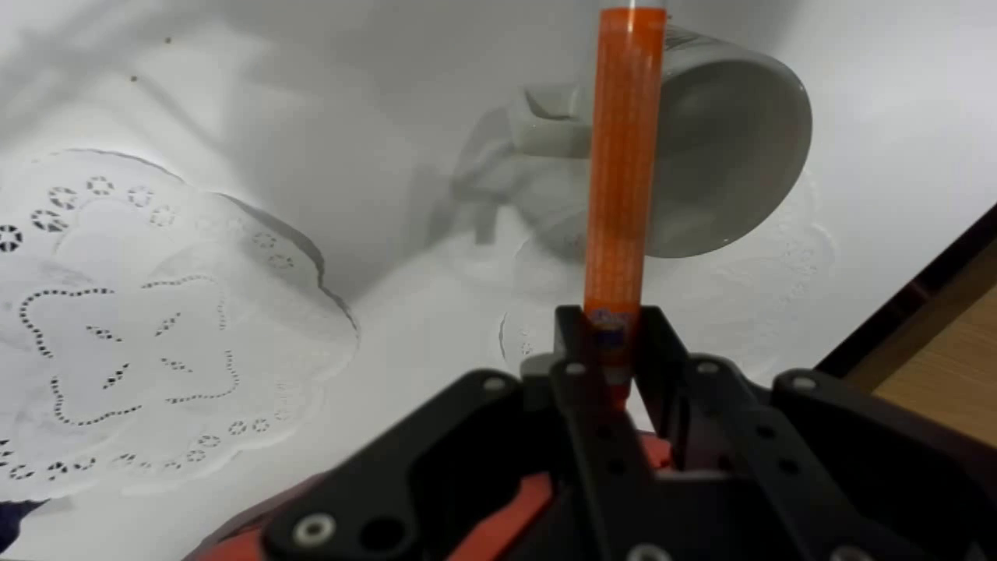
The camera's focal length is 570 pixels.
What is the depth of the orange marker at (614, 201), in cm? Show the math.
True span ≈ 1.6 cm
Edges: (589, 199), (649, 204)
Apparent span = √((649 − 589)² + (204 − 199)²) = 60 px
Depth = focal length × true span ÷ apparent span = 570 × 1.6 ÷ 60 = 15.2 cm
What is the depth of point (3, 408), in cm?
35.8
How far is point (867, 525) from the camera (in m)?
0.074
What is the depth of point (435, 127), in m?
0.313
